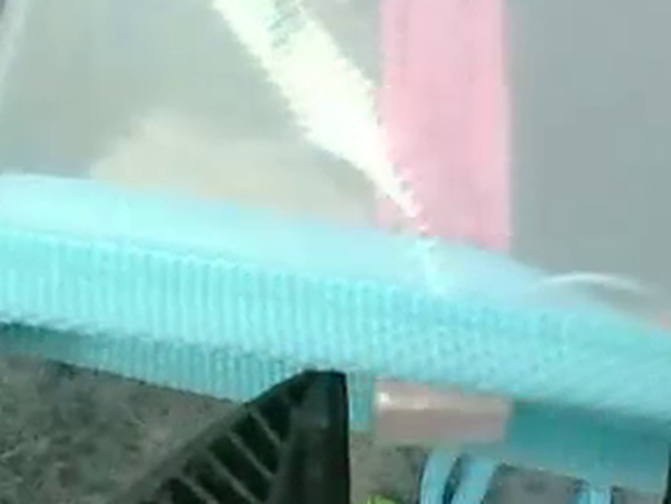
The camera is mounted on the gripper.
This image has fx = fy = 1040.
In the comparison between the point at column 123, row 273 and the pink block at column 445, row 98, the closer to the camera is the point at column 123, row 273.
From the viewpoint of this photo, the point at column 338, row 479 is 11.8 centimeters away.
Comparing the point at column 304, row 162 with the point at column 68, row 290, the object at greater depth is the point at column 304, row 162.
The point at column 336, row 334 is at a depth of 12.0 centimeters.
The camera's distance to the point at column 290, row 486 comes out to 10.7 centimeters.
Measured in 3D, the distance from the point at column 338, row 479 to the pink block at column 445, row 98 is 6.8 centimeters.
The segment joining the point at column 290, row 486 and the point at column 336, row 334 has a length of 2.0 centimeters.
